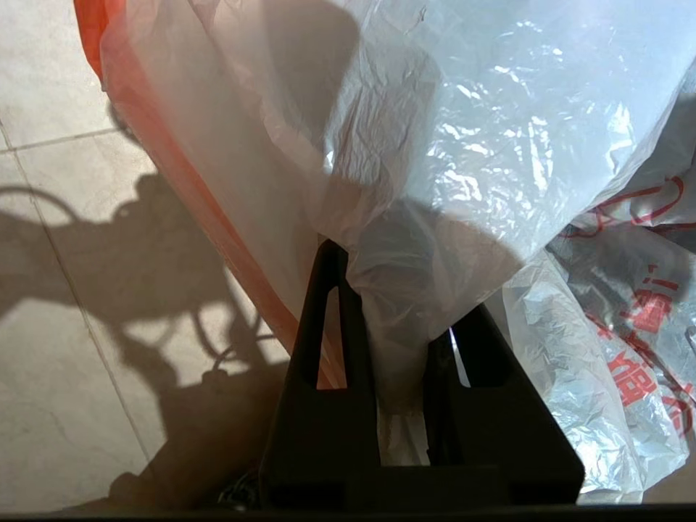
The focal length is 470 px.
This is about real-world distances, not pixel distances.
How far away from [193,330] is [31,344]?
5.86 inches

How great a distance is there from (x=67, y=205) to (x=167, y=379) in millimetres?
198

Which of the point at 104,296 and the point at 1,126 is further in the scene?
the point at 104,296

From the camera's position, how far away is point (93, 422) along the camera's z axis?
48.1 centimetres

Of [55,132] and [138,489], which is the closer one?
[55,132]

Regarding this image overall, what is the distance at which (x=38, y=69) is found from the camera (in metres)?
0.37

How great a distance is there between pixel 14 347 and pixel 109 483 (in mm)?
187

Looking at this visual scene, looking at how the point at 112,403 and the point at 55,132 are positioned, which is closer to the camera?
the point at 55,132

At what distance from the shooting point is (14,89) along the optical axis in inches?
14.65

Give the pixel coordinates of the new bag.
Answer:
(457, 144)

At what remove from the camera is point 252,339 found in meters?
0.49

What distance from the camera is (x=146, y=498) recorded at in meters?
0.53

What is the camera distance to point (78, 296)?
43.7 centimetres

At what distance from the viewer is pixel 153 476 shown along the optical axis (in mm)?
520

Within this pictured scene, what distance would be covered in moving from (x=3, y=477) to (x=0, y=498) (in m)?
0.03

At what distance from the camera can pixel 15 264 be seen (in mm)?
414

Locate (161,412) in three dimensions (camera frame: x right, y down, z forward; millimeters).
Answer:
(-200, 162, 497)

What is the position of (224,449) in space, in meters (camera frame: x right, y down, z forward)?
(-0.142, 0.216, 0.531)
